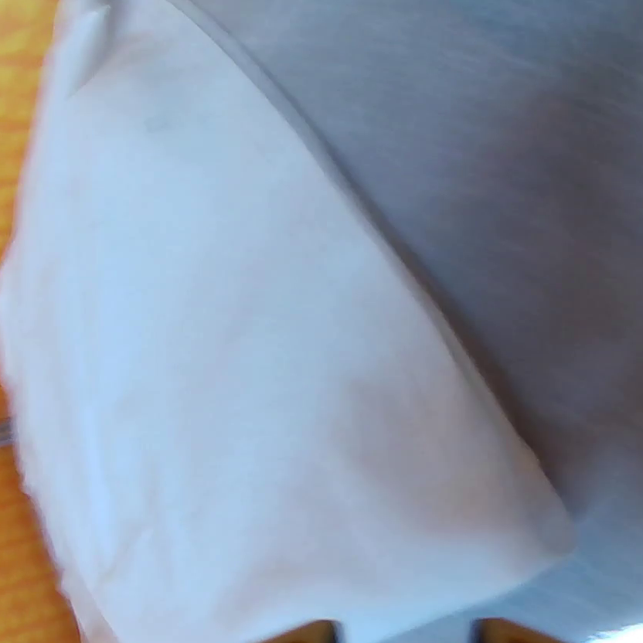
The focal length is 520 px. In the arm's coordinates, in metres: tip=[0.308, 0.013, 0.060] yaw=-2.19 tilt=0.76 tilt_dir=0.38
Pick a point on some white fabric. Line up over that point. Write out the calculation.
White fabric: pixel (260, 441)
Going straight down, the gripper lands at: (515, 542)
Offset right in the picture: about -0.090 m
Offset up in the picture: about 0.016 m
Picture right, in the arm's axes = (cos(yaw), sin(yaw)) = (cos(-2.19), sin(-2.19)) = (-0.580, -0.814)
Picture up, in the arm's axes = (-sin(yaw), cos(yaw)) = (0.814, -0.580)
Move = offset right * picture right + offset up * picture up = -0.090 * (-0.580, -0.814) + 0.016 * (0.814, -0.580) = (0.065, 0.064) m
New position = tip + move = (0.308, 0.013) + (0.065, 0.064) = (0.373, 0.077) m
Distance to move = sqrt(0.065^2 + 0.064^2) = 0.091 m
Lined up before the move (within 0.02 m)? 0.091 >= 0.02, so no
